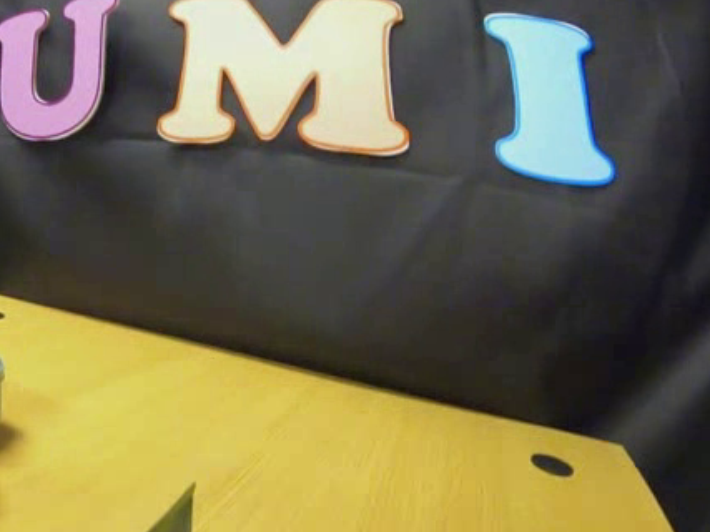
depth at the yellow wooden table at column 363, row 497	43.8 centimetres
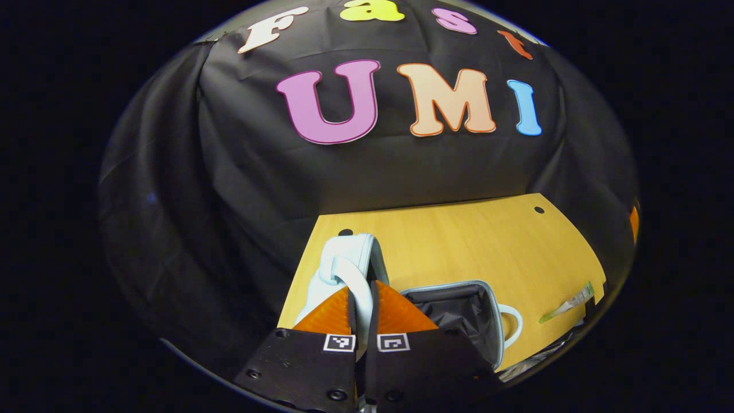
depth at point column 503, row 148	32.4 centimetres
